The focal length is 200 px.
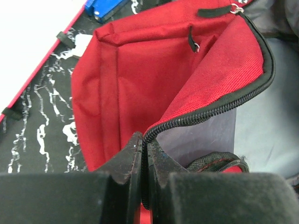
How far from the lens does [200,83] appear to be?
0.531 ft

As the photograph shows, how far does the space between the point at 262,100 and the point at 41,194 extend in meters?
0.367

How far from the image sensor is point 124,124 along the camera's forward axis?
0.312 meters

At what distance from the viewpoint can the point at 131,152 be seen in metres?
0.102

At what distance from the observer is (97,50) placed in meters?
0.297

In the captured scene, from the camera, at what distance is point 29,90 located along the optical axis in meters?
0.353

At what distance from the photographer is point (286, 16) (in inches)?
12.01

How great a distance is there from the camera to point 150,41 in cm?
29.7

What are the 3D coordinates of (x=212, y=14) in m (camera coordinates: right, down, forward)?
(0.084, -0.131, 0.271)

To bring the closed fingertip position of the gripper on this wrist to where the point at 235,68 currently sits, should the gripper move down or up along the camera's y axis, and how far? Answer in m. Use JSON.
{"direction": "up", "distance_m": 0.053}

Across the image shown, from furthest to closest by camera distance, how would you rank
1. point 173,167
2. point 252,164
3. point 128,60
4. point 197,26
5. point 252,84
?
point 252,164 → point 128,60 → point 197,26 → point 252,84 → point 173,167

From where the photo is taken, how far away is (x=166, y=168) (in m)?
0.082

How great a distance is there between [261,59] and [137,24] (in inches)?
7.46

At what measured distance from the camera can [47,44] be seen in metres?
0.323

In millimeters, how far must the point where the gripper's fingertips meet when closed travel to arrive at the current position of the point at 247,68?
93

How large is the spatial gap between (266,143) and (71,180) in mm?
370

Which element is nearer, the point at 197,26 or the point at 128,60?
the point at 197,26

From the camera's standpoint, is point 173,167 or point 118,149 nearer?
point 173,167

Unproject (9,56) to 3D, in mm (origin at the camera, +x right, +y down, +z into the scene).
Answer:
(-208, -82, 296)

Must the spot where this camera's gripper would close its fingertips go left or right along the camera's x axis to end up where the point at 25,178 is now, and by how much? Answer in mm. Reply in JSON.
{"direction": "left", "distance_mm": 17}

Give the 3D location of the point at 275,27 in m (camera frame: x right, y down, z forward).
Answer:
(0.205, -0.137, 0.327)

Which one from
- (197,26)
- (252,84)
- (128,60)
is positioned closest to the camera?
(252,84)

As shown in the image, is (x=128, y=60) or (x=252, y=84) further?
(x=128, y=60)

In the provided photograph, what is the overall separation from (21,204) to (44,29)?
0.345 meters

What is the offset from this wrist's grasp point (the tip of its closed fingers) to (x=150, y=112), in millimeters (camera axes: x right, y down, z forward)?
(5, -19, 165)

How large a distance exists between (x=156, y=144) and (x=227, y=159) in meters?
0.159

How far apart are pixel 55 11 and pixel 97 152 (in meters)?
0.226
